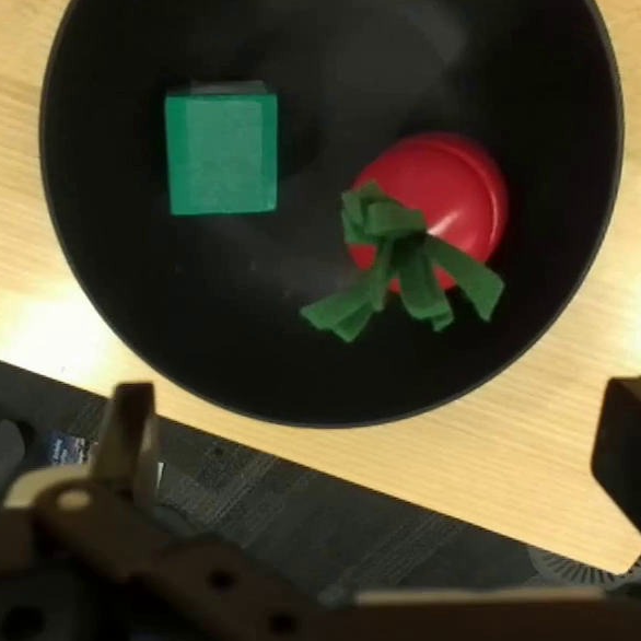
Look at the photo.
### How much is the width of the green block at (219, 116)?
1.4 in

